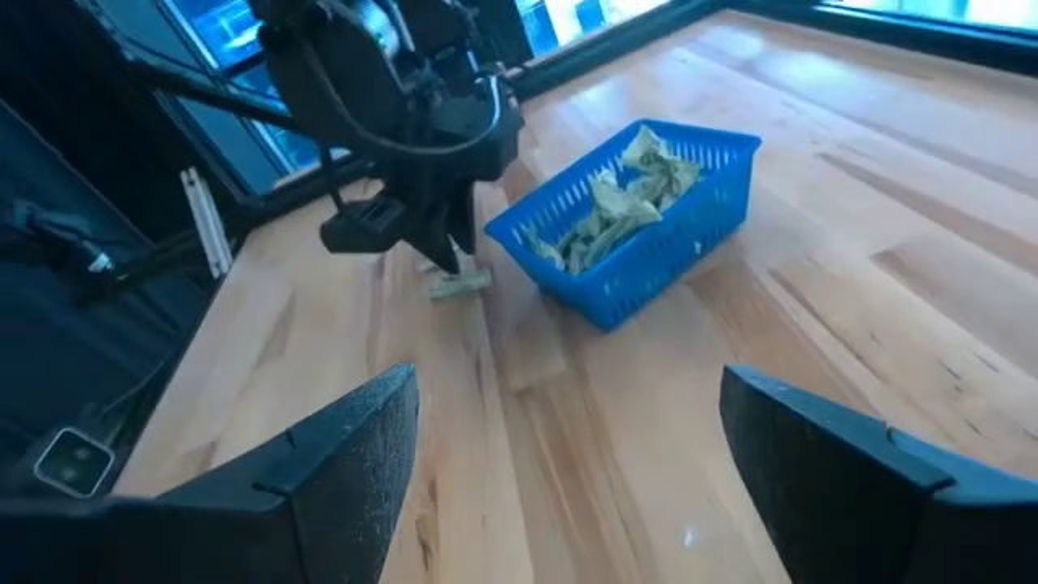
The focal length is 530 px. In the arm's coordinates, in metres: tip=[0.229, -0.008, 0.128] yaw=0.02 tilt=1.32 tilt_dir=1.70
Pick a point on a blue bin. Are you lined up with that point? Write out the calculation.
Blue bin: at (625, 281)
Where the gripper would land if it went straight down: below the picture
Offset right in the picture ≈ 0.002 m
Offset up in the picture ≈ 0.179 m
Picture right, in the arm's axes = (cos(yaw), sin(yaw)) = (cos(0.02), sin(0.02)) = (1.000, 0.020)
Picture up, in the arm's axes = (-sin(yaw), cos(yaw)) = (-0.020, 1.000)
Move = offset right × picture right + offset up × picture up = 0.002 × (1.000, 0.020) + 0.179 × (-0.020, 1.000) = (-0.002, 0.179) m
Goal = tip + move = (0.229, -0.008) + (-0.002, 0.179) = (0.227, 0.171) m
Length of the move = √((-0.002)² + 0.179²) = 0.179 m
Lined up (within 0.02 m)? 0.179 ≥ 0.02, so no
